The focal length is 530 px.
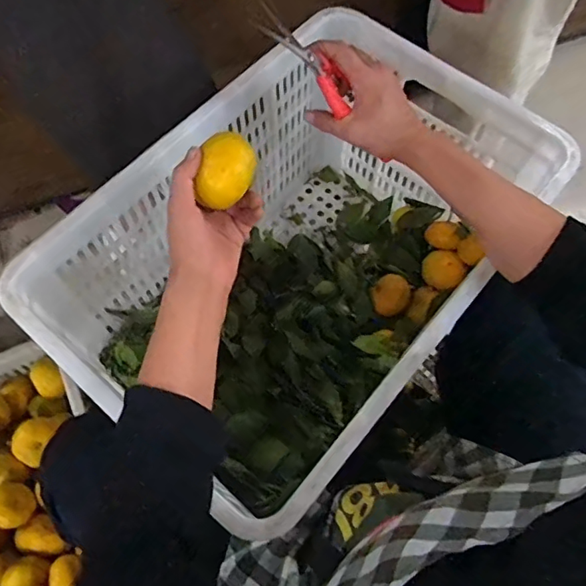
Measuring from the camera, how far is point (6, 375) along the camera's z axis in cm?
78.4

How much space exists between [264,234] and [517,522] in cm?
57.5

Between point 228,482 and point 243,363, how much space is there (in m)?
0.14

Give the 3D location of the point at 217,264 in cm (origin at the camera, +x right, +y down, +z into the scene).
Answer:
(-6.3, -2.4, 44.3)

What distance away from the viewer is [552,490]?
32.9 centimetres

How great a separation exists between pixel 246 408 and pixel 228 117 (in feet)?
1.12

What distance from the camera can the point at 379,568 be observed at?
12.28 inches

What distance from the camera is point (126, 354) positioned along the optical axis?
61.5 cm

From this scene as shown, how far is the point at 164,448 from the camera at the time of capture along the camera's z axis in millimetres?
591

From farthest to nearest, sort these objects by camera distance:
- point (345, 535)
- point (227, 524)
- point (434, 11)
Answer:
1. point (434, 11)
2. point (345, 535)
3. point (227, 524)

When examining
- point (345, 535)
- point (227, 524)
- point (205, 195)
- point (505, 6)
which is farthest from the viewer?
point (505, 6)

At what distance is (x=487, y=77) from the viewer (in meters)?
0.86

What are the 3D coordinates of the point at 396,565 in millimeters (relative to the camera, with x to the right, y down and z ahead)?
(59, 155, 303)

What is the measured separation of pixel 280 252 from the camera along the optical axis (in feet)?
2.60

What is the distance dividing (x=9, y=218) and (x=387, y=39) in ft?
2.87

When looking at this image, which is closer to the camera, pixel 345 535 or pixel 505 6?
pixel 345 535

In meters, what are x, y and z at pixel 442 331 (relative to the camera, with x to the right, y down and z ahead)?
(0.133, 0.034, 0.474)

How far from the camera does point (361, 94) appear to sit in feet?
1.67

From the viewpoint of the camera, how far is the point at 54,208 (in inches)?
44.77

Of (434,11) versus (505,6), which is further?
(434,11)

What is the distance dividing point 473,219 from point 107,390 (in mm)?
361

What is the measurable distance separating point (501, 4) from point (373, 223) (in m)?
0.35
